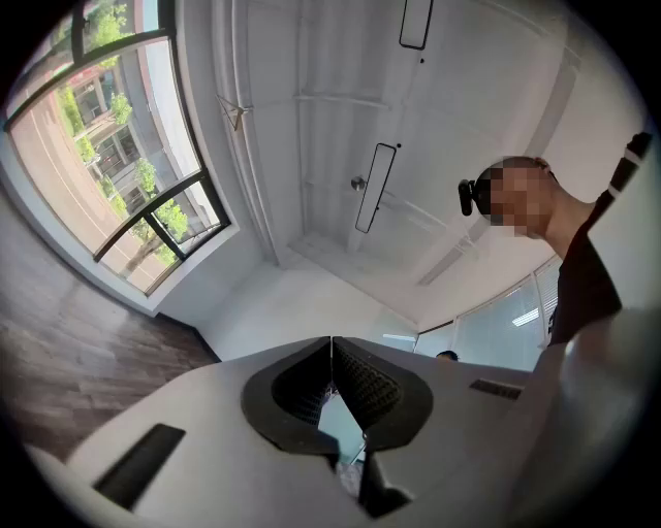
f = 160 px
Prompt: From where this photo was taken, how far away is point (282, 329)? In meters, please. Just the number.
Response: 2.3

Prompt: Depth reading at point (382, 318)? In meters, please. Just the number.
Response: 2.5

Prompt: At what distance from the camera does point (242, 213) appear? In meters, please. Just the number.
Response: 2.0

Prompt: closer to camera: point (375, 299) or point (283, 325)?
Response: point (283, 325)

Prompt: Range to point (253, 140)? In meters, please. Just the number.
Response: 1.1

Prompt: How far is point (283, 325) from point (382, 318)? In meters, please. Just the number.
Response: 1.6

